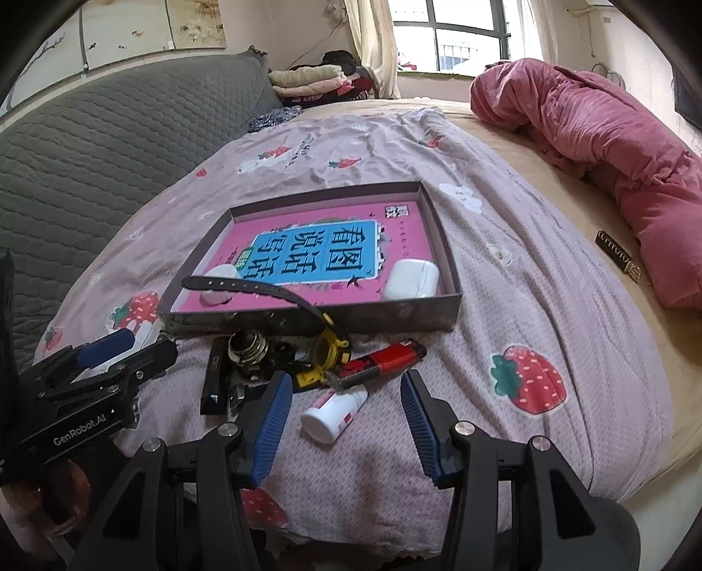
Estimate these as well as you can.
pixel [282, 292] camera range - 17.7 centimeters
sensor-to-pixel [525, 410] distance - 15.7 centimeters
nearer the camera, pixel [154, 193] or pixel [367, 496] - pixel [367, 496]
